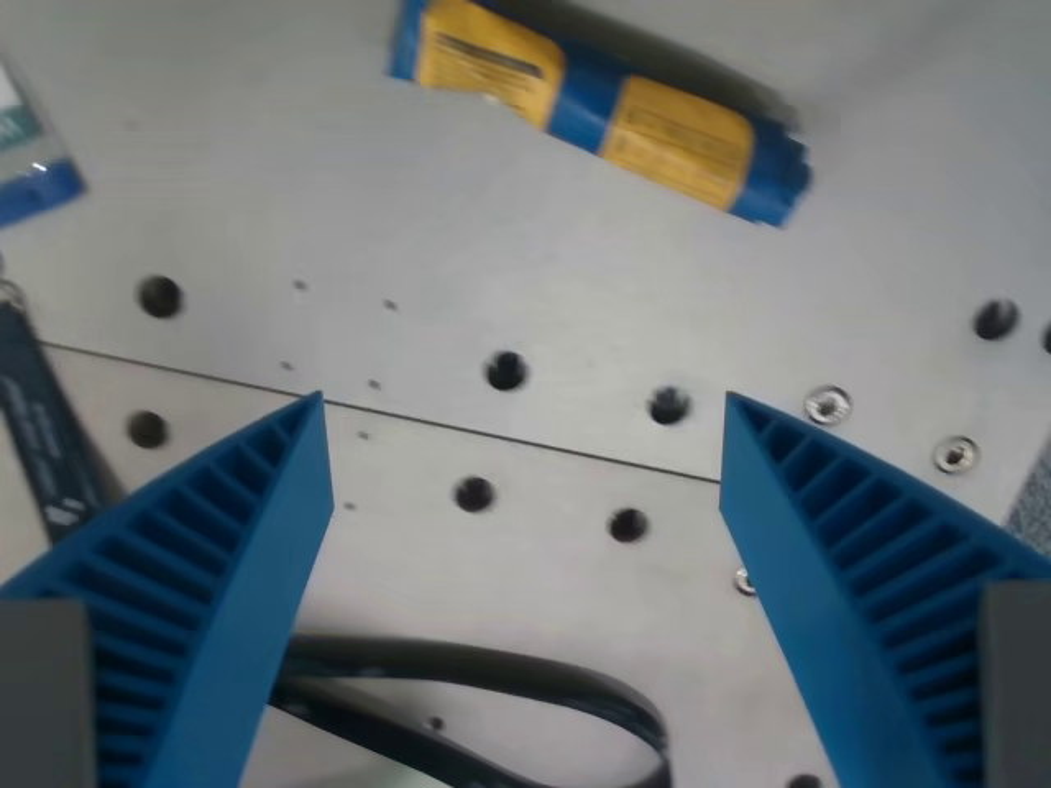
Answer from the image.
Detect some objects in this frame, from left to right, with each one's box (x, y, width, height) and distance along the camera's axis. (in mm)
- black strap: [0, 300, 105, 243], 425 mm
- black strap: [271, 635, 401, 153], 480 mm
- blue and yellow tube: [391, 0, 420, 227], 345 mm
- silver metal washer: [805, 386, 47, 41], 422 mm
- silver metal washer: [933, 437, 47, 37], 433 mm

